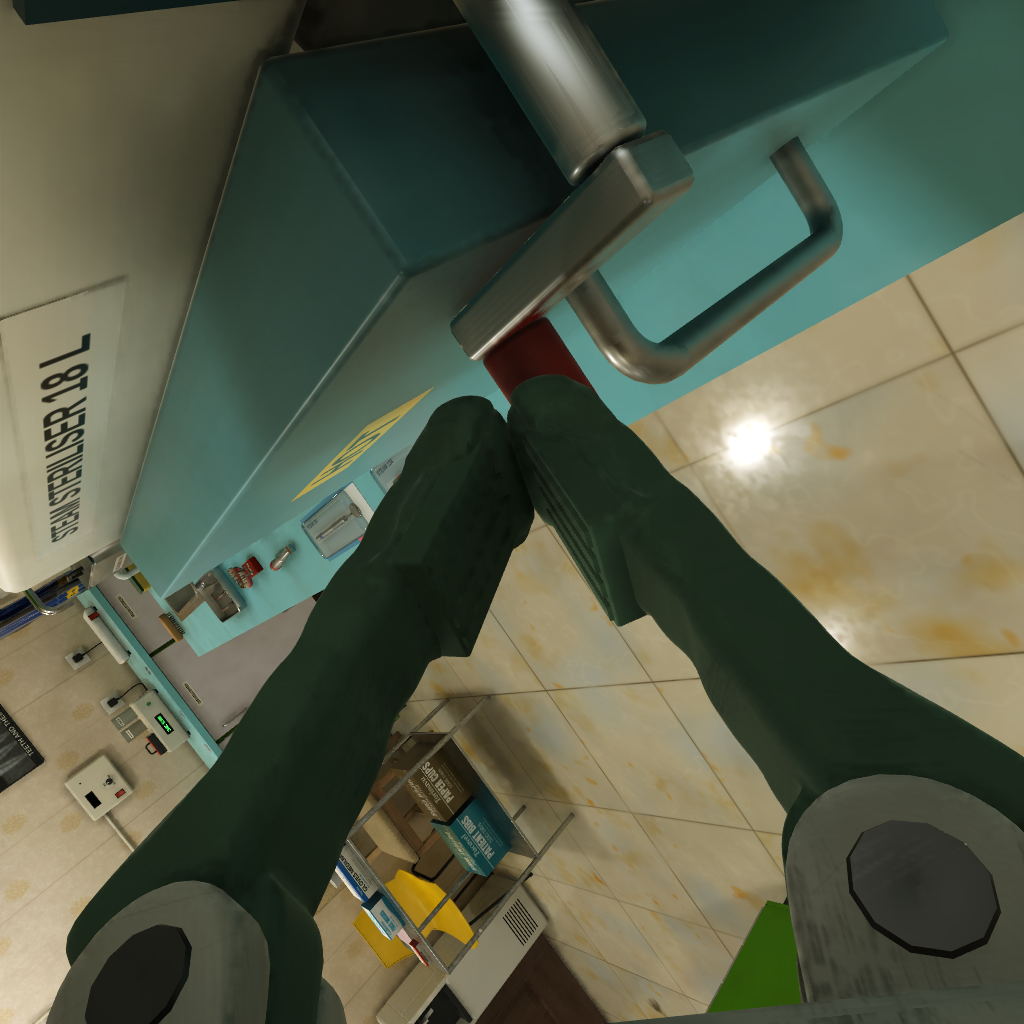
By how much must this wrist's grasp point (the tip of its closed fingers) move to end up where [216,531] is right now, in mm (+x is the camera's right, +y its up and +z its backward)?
(-98, -19, -94)

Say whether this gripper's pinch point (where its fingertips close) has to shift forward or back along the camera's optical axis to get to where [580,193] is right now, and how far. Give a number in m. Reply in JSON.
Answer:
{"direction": "back", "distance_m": 0.029}

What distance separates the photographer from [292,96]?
0.10 metres

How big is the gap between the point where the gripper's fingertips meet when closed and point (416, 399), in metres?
0.11

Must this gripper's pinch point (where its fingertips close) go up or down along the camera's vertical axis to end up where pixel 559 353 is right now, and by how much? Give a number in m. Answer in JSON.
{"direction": "up", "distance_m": 0.018}

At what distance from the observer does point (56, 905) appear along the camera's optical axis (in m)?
3.26

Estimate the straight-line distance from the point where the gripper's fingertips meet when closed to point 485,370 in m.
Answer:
0.17

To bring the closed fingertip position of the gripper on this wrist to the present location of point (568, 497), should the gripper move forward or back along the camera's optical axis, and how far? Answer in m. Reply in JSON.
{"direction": "back", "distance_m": 0.034}

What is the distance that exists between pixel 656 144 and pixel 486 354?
0.168ft

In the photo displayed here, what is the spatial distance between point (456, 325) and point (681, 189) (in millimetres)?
52

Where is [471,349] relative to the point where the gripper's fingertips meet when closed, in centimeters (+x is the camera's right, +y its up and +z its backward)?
(-1.0, 2.0, -0.5)

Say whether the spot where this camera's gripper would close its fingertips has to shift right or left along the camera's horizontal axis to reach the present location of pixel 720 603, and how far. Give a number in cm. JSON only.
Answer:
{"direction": "right", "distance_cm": 2.2}

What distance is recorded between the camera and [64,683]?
3.49 meters

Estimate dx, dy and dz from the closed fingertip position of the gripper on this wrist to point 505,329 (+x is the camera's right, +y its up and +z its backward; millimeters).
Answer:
(-3, 22, 3)

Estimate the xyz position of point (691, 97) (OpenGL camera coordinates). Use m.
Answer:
(0.038, 0.087, -0.148)

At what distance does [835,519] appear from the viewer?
147.3cm

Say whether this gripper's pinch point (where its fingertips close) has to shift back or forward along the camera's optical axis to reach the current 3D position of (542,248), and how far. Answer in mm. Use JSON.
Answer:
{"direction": "back", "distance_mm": 19}

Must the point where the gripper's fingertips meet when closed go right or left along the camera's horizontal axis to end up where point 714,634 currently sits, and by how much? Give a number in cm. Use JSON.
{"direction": "right", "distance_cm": 2.0}

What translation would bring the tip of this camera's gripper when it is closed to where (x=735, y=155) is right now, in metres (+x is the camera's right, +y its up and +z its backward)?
(0.057, 0.082, -0.051)
